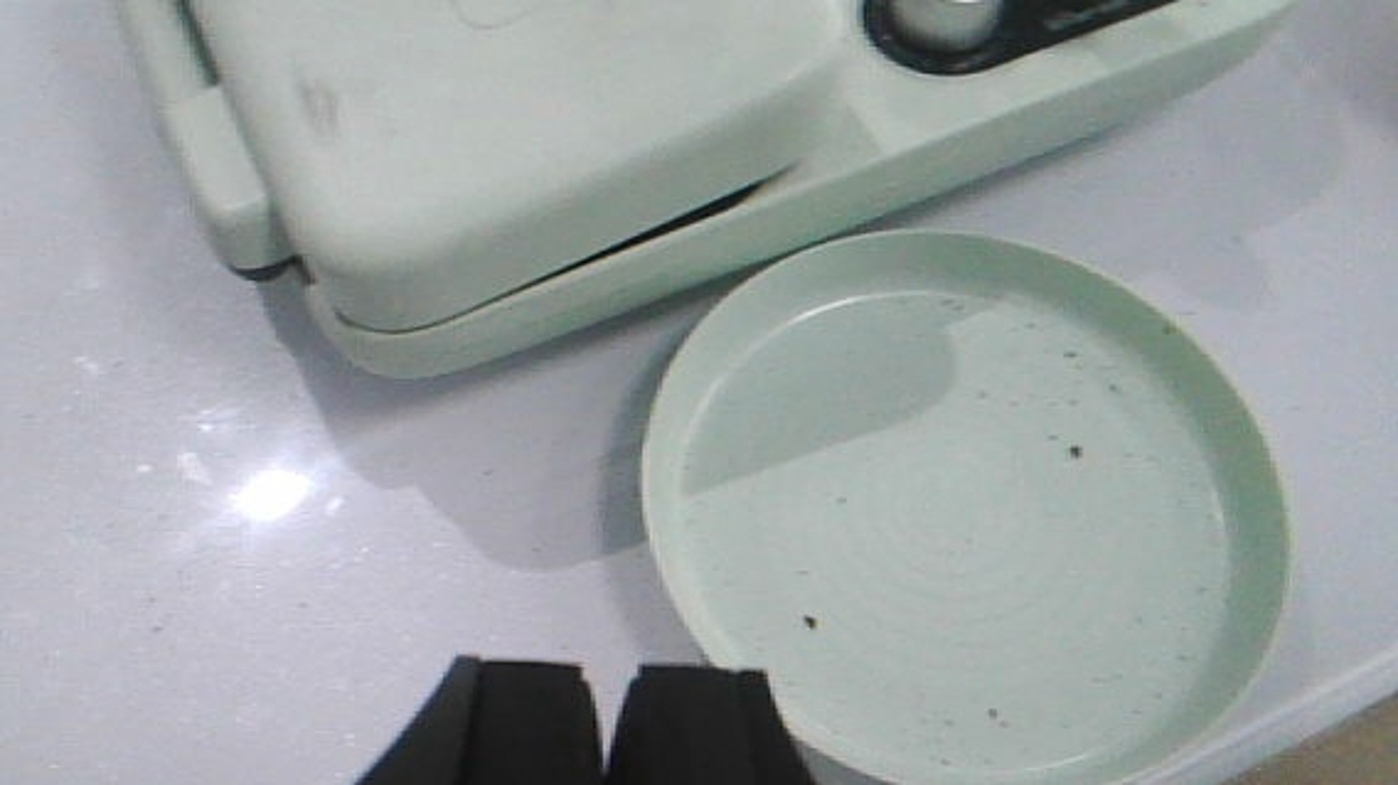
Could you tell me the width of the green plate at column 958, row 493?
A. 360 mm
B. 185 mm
B. 185 mm
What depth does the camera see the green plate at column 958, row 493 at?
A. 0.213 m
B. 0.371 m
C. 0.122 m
B. 0.371 m
